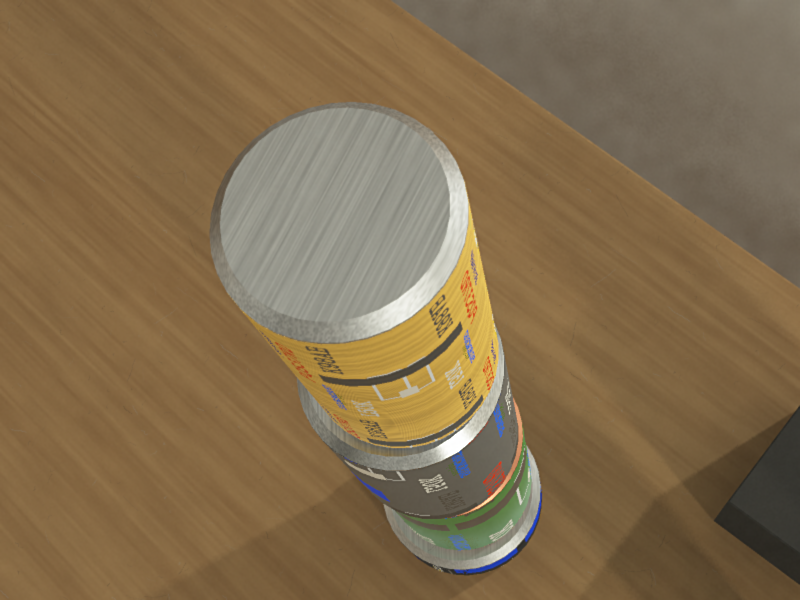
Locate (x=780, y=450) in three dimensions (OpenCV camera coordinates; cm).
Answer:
(18.8, 7.4, 54.6)

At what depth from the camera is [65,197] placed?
2.393 ft

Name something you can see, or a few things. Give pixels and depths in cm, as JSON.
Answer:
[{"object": "can", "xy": [361, 269], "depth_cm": 26.6}]

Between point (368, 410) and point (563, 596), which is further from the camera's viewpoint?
point (563, 596)

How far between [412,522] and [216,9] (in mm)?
416

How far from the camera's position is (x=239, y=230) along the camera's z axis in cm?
27.5

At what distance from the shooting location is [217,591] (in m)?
0.624

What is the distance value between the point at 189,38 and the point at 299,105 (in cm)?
9.9

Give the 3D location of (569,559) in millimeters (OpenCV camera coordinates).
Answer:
(92, 141, 601)

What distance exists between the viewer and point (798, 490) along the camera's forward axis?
21.20 inches

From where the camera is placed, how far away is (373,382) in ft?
0.974

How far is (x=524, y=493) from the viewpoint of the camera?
21.50 inches

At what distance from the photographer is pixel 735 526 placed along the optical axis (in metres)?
0.572

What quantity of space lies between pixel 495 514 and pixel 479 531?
2.2cm

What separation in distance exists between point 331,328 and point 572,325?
40.2 cm

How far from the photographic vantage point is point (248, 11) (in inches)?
29.90

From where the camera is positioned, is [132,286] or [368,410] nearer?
[368,410]

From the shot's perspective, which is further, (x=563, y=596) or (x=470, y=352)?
(x=563, y=596)
